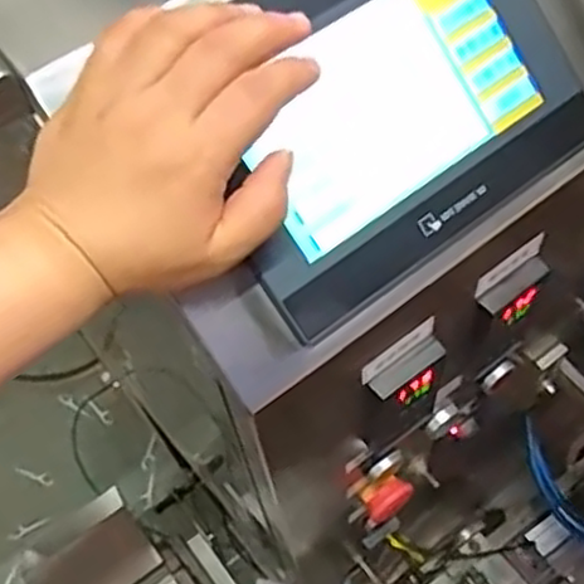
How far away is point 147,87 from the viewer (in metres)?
0.319

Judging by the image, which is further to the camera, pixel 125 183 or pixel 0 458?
pixel 0 458

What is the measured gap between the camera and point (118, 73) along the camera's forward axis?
32.4 cm

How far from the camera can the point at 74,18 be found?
374 mm

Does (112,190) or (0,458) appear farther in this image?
(0,458)

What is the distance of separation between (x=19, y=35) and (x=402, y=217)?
18.8 centimetres

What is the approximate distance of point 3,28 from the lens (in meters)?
0.383

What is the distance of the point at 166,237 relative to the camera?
1.050ft

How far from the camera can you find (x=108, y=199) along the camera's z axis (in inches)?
12.30

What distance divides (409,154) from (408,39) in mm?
55

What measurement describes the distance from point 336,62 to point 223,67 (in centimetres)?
8.9

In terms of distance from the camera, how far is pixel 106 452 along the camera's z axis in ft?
4.467

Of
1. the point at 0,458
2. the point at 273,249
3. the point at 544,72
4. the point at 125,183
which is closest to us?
the point at 125,183

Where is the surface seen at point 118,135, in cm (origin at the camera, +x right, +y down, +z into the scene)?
(-6.3, -5.7, 31.3)

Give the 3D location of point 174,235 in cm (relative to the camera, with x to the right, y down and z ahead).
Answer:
(-4.4, -2.1, 32.1)

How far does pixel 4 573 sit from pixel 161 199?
1.129m

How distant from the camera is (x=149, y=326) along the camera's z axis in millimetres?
1394

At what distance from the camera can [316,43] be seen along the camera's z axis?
38.9 centimetres

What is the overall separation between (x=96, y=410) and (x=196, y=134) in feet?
3.673

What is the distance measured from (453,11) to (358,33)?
55 mm

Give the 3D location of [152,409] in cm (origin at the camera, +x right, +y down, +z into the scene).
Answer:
(-22.4, 19.1, 137.0)

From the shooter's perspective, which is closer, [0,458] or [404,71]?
[404,71]

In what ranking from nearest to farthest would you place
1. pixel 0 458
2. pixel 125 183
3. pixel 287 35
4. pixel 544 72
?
pixel 125 183 → pixel 287 35 → pixel 544 72 → pixel 0 458
